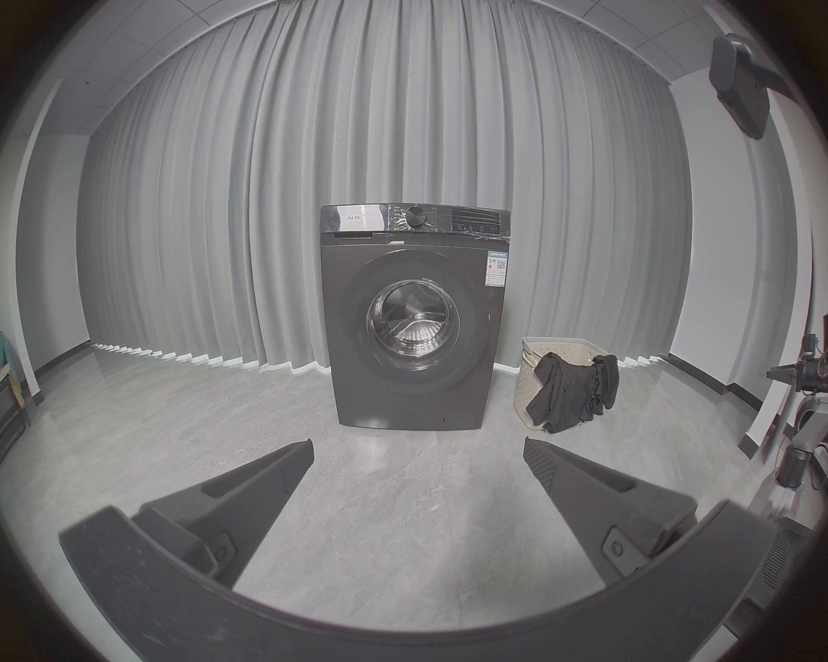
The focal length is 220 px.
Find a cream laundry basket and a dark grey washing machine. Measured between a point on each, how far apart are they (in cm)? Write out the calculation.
Cream laundry basket: at (579, 352), depth: about 98.2 cm
Dark grey washing machine: at (412, 276), depth: about 68.9 cm
Difference across the image: about 89.4 cm
Depth difference = 98.2 - 68.9 = 29.3 cm
Straight-line distance = sqrt(difference across the image^2 + depth difference^2) = sqrt(89.4^2 + 29.3^2) = 94.1 cm
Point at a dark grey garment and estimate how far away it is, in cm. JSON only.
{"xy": [573, 394], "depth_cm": 74.5}
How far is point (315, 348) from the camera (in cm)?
134.5
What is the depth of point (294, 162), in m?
0.986
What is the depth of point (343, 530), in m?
0.483
